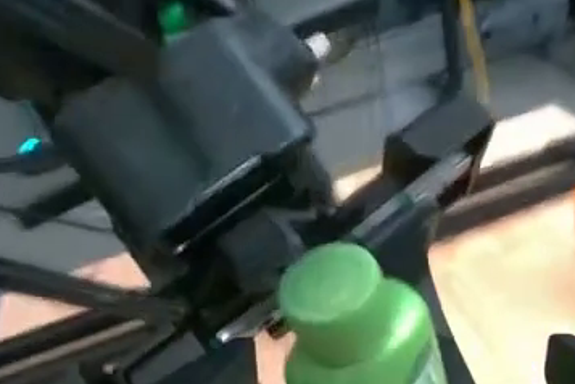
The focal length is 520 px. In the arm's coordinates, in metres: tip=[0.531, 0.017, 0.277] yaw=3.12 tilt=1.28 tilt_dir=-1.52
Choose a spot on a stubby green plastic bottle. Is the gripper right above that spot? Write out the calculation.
Stubby green plastic bottle: at (368, 383)
Spot straight below the gripper: (414, 365)
Error right in the picture ≈ -0.010 m
Error up in the picture ≈ -0.003 m
Picture right, in the arm's axes = (cos(yaw), sin(yaw)) = (cos(3.12), sin(3.12)) = (-1.000, 0.022)
Picture up, in the arm's axes = (-sin(yaw), cos(yaw)) = (-0.022, -1.000)
Move = error right * picture right + error up * picture up = -0.010 * (-1.000, 0.022) + (-0.003) * (-0.022, -1.000) = (0.010, 0.003) m
Target = tip + move = (0.531, 0.017) + (0.010, 0.003) = (0.541, 0.020) m
Distance to move = sqrt(0.010^2 + 0.003^2) = 0.010 m
Lined up (within 0.02 m)? 0.010 < 0.02, so yes
